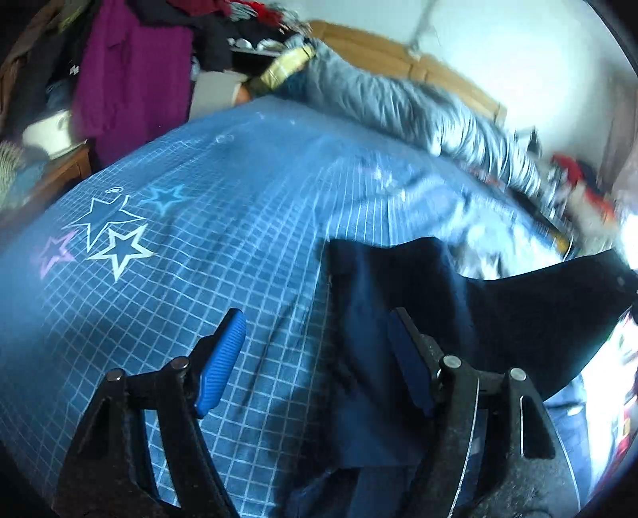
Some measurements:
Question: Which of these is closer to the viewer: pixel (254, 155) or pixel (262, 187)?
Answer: pixel (262, 187)

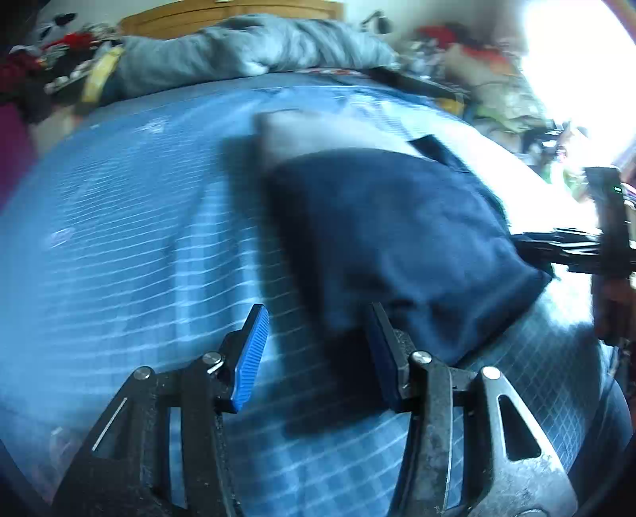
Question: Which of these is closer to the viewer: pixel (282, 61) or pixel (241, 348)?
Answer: pixel (241, 348)

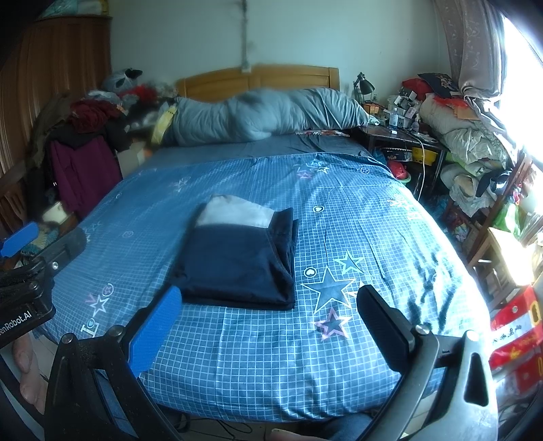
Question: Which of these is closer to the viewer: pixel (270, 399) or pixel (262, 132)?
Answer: pixel (270, 399)

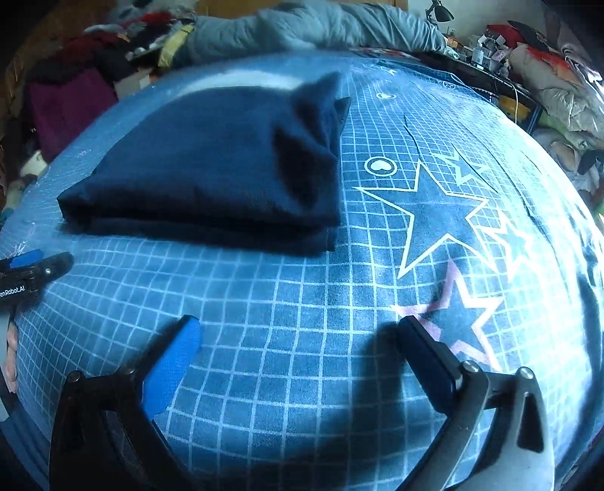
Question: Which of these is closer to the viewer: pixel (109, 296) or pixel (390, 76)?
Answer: pixel (109, 296)

